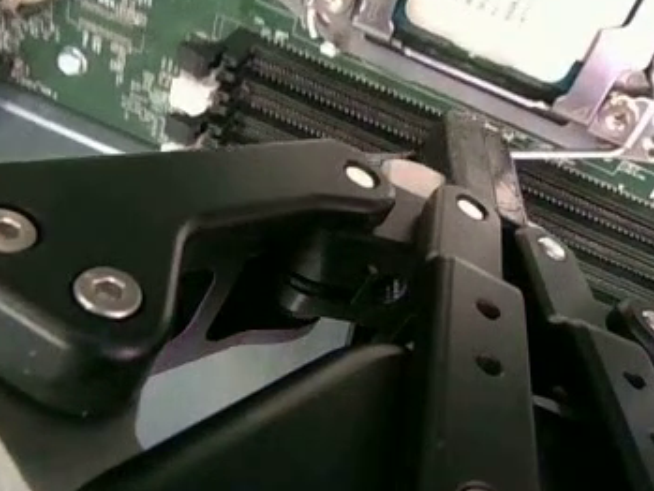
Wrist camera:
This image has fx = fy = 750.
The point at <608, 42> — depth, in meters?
I'd say 0.150 meters.
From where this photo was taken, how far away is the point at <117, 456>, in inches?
Maybe 2.9 inches.
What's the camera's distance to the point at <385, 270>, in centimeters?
Looks like 11.2 centimeters.
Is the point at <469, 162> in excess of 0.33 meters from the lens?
No.
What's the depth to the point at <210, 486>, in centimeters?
It's roughly 6.5 centimeters from the lens.
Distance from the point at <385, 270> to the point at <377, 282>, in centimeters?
Estimated: 0.2 centimeters.
